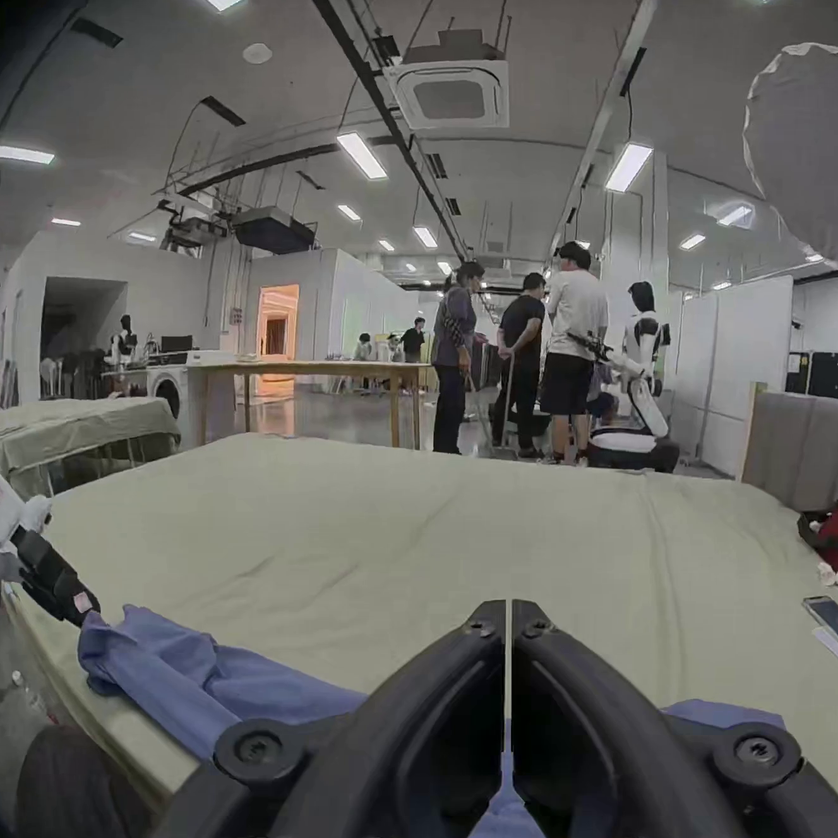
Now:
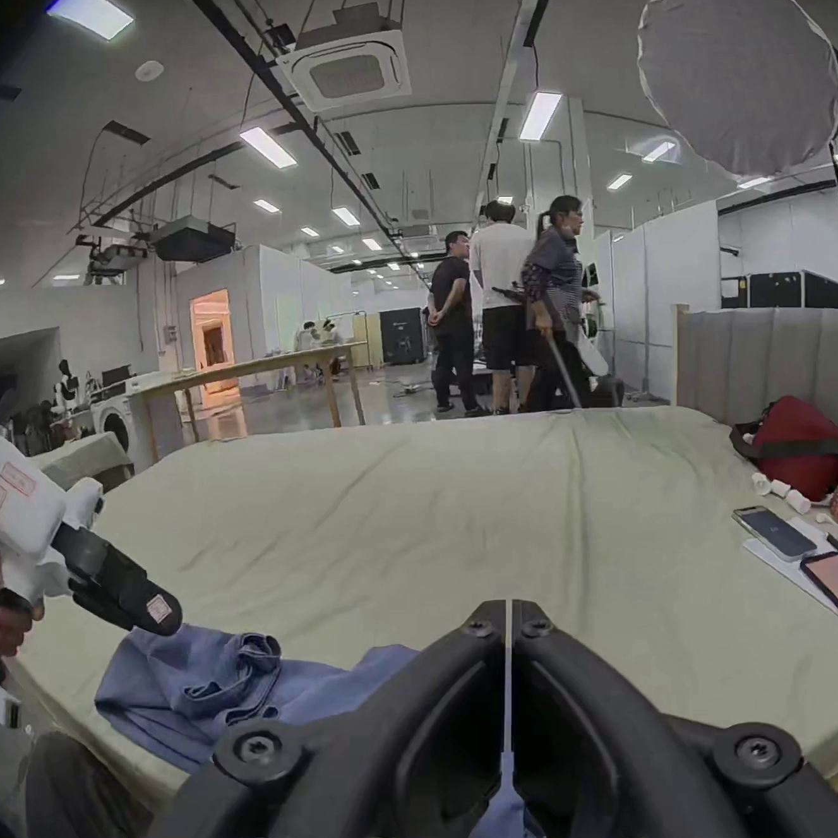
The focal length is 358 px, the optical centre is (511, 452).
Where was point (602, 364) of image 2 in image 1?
[662, 425]
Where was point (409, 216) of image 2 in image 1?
[485, 247]
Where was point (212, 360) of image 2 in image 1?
[272, 349]
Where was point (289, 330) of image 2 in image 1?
[352, 336]
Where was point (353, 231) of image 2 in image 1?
[429, 252]
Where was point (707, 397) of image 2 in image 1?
[775, 479]
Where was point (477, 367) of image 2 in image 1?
[536, 408]
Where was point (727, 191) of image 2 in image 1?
[797, 262]
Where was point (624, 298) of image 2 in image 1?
[689, 360]
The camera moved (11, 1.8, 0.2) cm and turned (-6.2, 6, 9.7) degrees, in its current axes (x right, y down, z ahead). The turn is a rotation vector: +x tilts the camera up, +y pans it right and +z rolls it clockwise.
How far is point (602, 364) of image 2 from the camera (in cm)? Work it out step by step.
Same point in image 1: (662, 425)
Lens distortion: too large to triangulate
Depth by eye: about 265.5 cm
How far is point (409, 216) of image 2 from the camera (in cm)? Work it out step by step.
Same point in image 1: (485, 247)
Lens distortion: too large to triangulate
Depth by eye: about 702.1 cm
